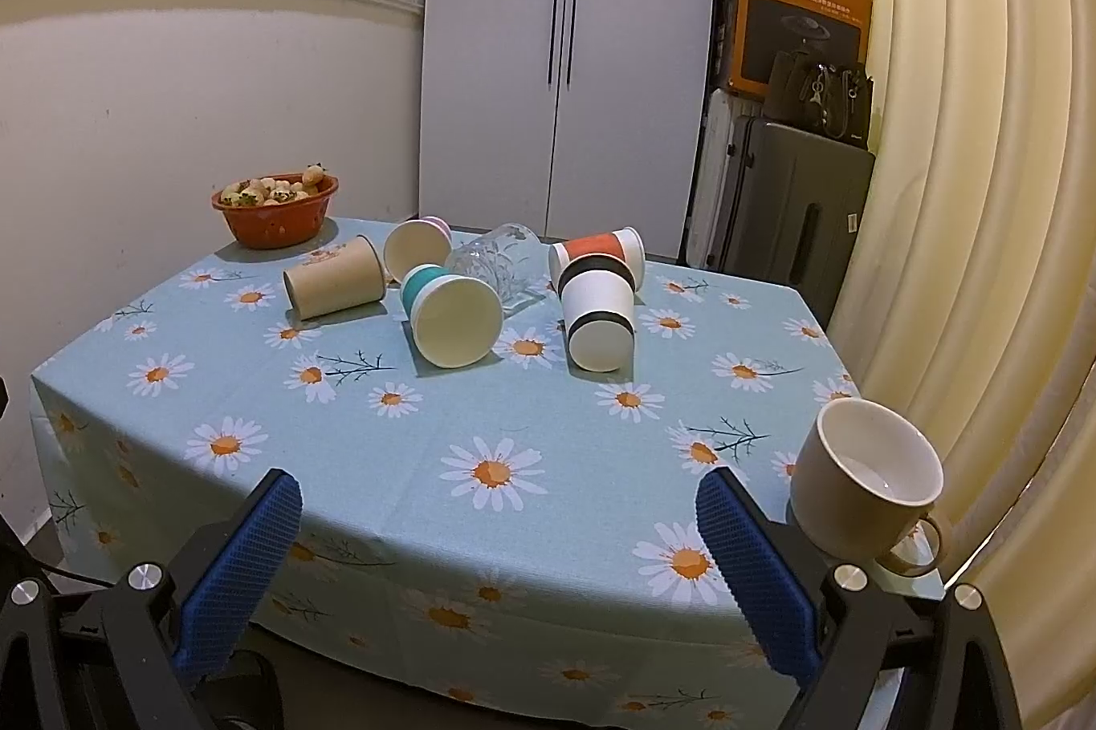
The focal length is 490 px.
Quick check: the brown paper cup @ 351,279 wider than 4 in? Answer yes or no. No
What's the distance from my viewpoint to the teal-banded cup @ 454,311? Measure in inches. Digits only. 15.1
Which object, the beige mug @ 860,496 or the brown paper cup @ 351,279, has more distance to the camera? brown paper cup
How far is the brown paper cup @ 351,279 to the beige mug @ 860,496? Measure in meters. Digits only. 0.438
